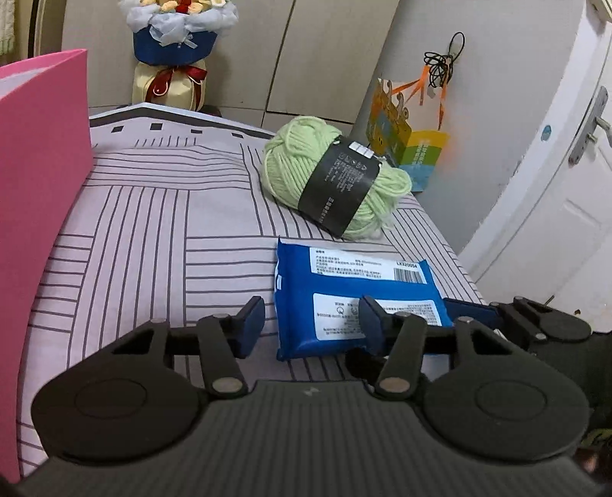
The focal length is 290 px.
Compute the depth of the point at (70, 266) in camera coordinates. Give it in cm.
~13.9 centimeters

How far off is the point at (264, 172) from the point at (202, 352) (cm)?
~18.2 centimeters

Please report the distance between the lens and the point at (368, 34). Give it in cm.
~77.3 centimeters

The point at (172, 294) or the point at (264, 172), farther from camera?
the point at (264, 172)

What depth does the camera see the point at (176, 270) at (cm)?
~17.0 centimeters

